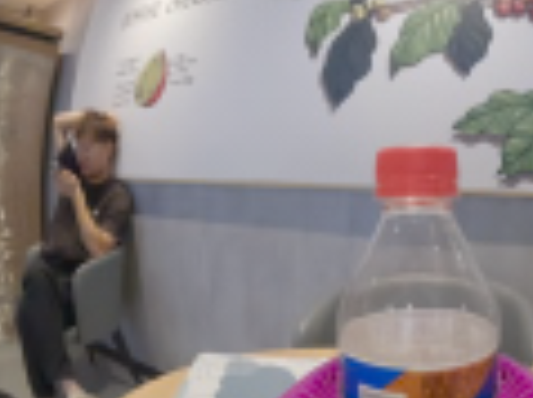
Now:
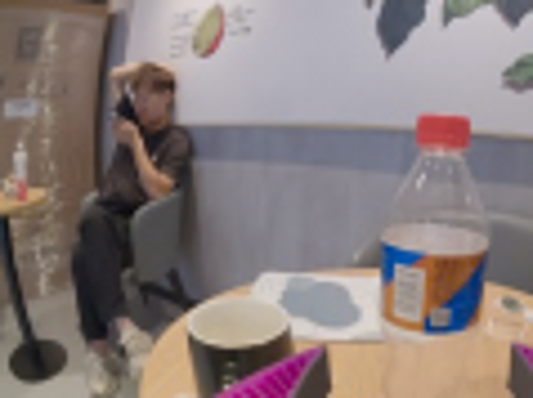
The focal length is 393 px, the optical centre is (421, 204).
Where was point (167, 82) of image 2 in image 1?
[109, 132]
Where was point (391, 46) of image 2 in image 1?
[336, 99]
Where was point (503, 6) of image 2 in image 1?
[454, 55]
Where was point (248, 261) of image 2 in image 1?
[192, 326]
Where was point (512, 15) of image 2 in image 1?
[463, 64]
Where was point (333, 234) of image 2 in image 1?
[278, 300]
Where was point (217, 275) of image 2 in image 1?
[161, 337]
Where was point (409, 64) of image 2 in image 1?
[355, 118]
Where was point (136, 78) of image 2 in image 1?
[79, 126]
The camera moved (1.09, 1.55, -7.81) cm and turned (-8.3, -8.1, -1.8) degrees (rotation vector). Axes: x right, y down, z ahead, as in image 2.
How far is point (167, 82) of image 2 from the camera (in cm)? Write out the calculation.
Match in image 1: (109, 132)
Lens distortion: too large to triangulate
Depth ≈ 160.0 cm
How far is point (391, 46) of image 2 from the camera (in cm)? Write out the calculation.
Match in image 1: (336, 99)
Lens distortion: too large to triangulate
Depth ≈ 133.4 cm
